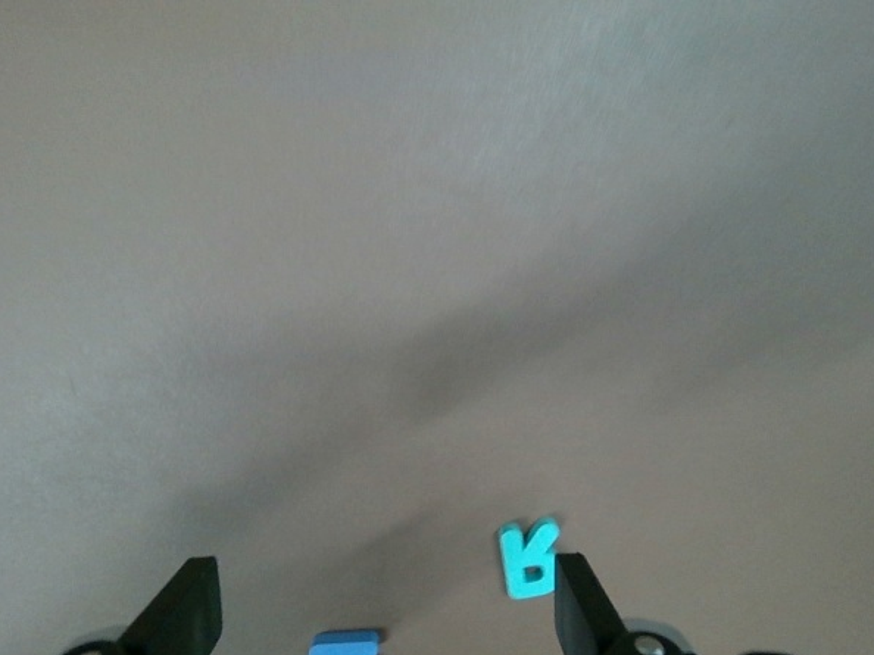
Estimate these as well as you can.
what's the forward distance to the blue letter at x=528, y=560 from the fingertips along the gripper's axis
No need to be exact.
8 centimeters.
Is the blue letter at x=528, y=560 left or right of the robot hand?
Right.
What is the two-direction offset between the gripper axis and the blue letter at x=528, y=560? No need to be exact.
6 centimeters right, 4 centimeters down.
